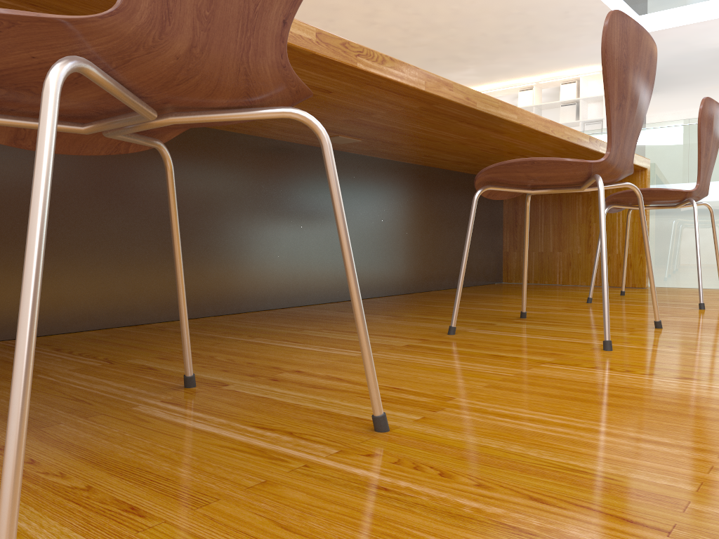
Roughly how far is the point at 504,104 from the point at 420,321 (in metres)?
0.64

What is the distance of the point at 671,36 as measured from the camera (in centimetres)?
765

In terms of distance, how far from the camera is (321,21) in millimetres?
7586

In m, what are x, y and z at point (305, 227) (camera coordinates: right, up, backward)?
(-0.19, 0.15, -2.16)

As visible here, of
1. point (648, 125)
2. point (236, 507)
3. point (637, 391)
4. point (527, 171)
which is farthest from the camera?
point (648, 125)

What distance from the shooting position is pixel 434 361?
114cm

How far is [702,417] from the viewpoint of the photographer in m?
0.77

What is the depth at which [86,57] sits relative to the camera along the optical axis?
0.51 meters

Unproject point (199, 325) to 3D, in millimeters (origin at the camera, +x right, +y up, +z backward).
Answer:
(-423, -150, -1648)

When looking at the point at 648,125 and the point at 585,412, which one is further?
the point at 648,125

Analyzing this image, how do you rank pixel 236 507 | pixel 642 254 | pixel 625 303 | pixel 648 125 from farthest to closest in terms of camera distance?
pixel 648 125, pixel 642 254, pixel 625 303, pixel 236 507

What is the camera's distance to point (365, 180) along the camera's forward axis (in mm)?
2414

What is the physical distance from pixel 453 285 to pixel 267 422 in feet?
7.50

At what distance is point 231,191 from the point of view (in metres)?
1.90

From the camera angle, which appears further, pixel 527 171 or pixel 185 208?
pixel 185 208

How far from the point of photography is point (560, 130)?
205 centimetres

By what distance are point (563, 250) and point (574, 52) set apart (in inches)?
241

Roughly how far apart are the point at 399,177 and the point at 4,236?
156 centimetres

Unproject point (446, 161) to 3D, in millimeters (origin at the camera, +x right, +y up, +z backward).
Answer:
(367, 452, -2614)

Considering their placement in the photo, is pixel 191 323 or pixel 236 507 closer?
pixel 236 507

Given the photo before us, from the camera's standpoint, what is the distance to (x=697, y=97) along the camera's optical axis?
1087cm

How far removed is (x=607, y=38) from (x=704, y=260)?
2.02 meters

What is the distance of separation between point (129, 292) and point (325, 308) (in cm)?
66
